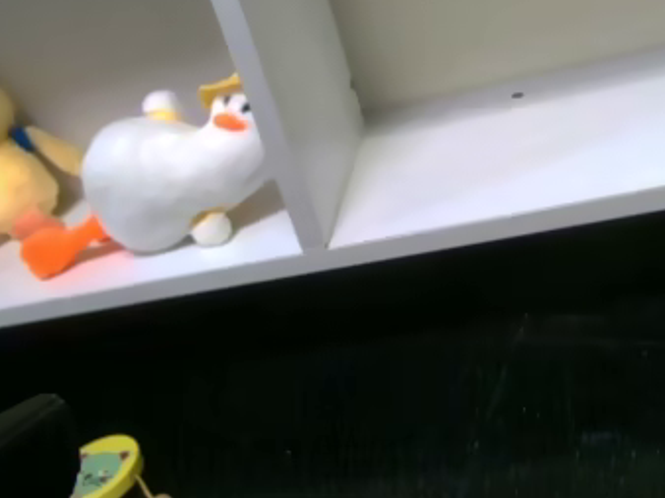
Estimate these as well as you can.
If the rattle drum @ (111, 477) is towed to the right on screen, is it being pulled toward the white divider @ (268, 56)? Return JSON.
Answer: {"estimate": "yes"}
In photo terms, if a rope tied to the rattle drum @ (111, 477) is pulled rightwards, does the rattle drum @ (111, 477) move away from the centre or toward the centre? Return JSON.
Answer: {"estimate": "toward the centre"}
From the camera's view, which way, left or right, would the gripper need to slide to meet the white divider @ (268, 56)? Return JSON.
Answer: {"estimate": "left"}
